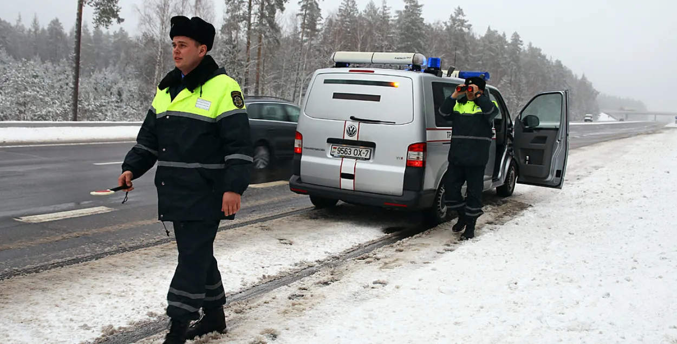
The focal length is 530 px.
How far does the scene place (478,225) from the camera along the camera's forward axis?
7160 mm

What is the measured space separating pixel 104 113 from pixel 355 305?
4040 centimetres

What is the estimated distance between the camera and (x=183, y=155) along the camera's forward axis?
3066mm

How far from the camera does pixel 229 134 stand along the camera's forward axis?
3012 millimetres

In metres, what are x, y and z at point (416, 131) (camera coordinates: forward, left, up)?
(6.21, -0.92, 0.48)

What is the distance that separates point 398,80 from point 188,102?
149 inches

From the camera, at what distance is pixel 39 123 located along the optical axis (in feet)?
77.3

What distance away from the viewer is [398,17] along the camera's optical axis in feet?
205

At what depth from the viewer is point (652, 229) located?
659 cm

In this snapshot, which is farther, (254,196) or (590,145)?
(590,145)

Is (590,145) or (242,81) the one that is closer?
(590,145)

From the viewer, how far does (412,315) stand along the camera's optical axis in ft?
12.5

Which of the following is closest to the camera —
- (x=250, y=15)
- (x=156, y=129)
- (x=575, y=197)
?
(x=156, y=129)

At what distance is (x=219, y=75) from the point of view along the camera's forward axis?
124 inches

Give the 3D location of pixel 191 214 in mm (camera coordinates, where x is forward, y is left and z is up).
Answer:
(3088, 855, -247)

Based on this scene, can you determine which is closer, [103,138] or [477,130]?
[477,130]

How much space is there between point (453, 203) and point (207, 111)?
4.17 meters

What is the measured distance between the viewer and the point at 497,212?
809 cm

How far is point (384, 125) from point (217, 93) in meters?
3.49

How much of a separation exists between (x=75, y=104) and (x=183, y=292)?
32.3m

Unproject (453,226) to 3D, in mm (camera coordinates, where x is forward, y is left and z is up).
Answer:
(6809, -1481, -697)

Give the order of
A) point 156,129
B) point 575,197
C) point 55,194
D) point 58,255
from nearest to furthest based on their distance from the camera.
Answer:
point 156,129 < point 58,255 < point 55,194 < point 575,197

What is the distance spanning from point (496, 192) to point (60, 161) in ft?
30.3
